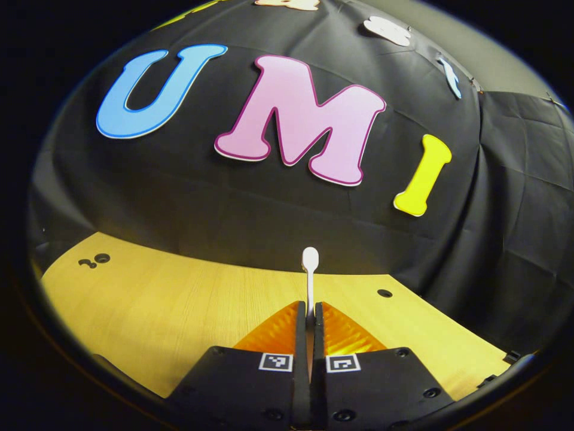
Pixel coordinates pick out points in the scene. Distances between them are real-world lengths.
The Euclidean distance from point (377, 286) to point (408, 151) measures 46.8 cm.
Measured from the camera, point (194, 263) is 43.0 cm away.
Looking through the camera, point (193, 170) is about 35.2 cm away.
